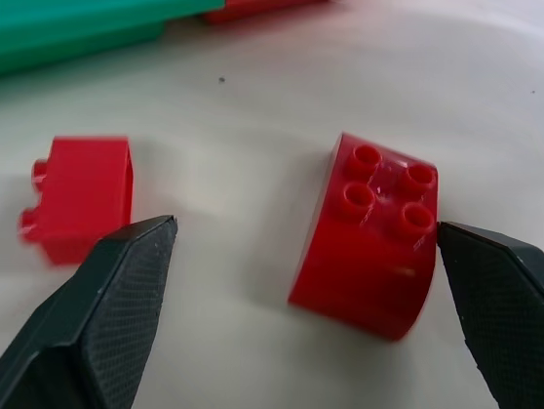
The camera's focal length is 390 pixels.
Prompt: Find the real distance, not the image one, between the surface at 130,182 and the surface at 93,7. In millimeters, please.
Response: Approximately 63 millimeters.

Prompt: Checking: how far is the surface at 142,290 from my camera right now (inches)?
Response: Approximately 3.0 inches.

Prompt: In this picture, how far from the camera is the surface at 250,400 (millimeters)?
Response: Approximately 89 millimeters.

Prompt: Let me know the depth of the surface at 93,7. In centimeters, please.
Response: Approximately 12.9 centimeters.

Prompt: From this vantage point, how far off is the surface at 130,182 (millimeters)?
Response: Approximately 116 millimeters.

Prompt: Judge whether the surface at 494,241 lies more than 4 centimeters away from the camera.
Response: Yes.

